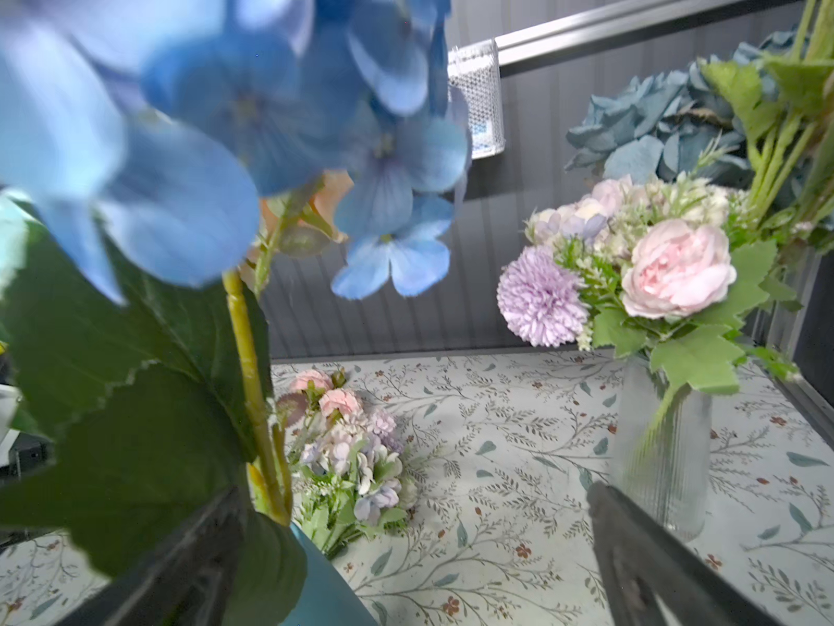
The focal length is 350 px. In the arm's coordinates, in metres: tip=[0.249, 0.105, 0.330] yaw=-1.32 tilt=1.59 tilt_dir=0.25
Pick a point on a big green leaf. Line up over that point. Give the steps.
Big green leaf: pixel (697, 357)
Spot straight below the gripper: below the picture
Gap right in the picture: about 0.158 m
Gap up in the picture: about 0.111 m
Picture right, in the arm's axes = (cos(yaw), sin(yaw)) = (cos(-1.32), sin(-1.32)) = (0.248, -0.969)
Picture up, in the arm's axes = (-sin(yaw), cos(yaw)) = (0.969, 0.248)
Move = gap right * picture right + gap up * picture up = 0.158 * (0.248, -0.969) + 0.111 * (0.969, 0.248) = (0.147, -0.126) m
Target = tip + move = (0.249, 0.105) + (0.147, -0.126) = (0.396, -0.021) m
Length of the move = sqrt(0.147^2 + (-0.126)^2) = 0.194 m
Lined up already (within 0.02 m)? 0.194 >= 0.02, so no
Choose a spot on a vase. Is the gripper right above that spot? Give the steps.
Vase: pixel (662, 444)
Spot straight below the gripper: below the picture
Gap right in the picture: about 0.184 m
Gap up in the picture: about 0.169 m
Picture right, in the arm's axes = (cos(yaw), sin(yaw)) = (cos(-1.32), sin(-1.32)) = (0.248, -0.969)
Picture up, in the arm's axes = (-sin(yaw), cos(yaw)) = (0.969, 0.248)
Move = gap right * picture right + gap up * picture up = 0.184 * (0.248, -0.969) + 0.169 * (0.969, 0.248) = (0.209, -0.136) m
Target = tip + move = (0.249, 0.105) + (0.209, -0.136) = (0.458, -0.031) m
Length of the move = sqrt(0.209^2 + (-0.136)^2) = 0.249 m
Lined up (within 0.02 m)? 0.249 >= 0.02, so no
